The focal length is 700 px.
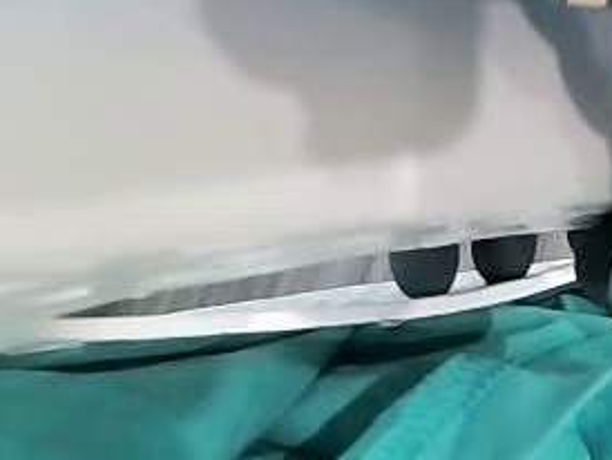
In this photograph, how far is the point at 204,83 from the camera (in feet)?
0.249

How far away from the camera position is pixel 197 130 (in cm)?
7.6

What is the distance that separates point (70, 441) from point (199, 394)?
0.058ft

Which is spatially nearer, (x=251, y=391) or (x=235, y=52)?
(x=235, y=52)

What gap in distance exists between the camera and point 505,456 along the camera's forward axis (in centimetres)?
10.4

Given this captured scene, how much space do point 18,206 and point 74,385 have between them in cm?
5.0

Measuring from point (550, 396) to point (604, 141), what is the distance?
0.045 m

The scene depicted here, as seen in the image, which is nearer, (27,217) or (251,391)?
(27,217)

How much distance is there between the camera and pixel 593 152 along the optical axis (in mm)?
84

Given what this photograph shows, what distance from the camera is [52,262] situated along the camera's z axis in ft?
0.252

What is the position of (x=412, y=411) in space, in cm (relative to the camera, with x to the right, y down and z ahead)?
(1.6, 2.7, 10.6)

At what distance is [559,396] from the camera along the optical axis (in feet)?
0.355

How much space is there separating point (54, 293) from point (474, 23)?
5.6cm

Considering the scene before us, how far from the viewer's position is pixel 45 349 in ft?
0.395

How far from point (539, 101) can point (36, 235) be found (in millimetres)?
56

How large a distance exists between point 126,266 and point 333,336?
0.188 ft

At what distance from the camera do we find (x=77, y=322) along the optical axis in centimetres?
11.4

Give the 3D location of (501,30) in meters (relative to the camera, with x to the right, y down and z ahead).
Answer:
(0.023, -0.024, 0.081)

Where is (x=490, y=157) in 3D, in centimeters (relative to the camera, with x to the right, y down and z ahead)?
(2.2, -0.9, 8.1)

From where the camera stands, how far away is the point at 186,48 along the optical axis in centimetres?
7.5
